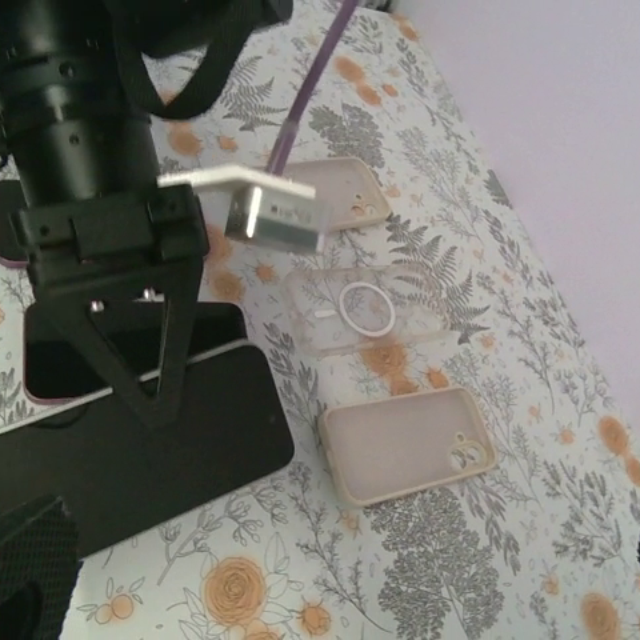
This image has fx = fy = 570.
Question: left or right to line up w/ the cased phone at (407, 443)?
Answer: Right.

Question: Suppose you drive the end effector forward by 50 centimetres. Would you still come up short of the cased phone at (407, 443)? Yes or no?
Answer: No.

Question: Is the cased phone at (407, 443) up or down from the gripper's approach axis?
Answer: Down.

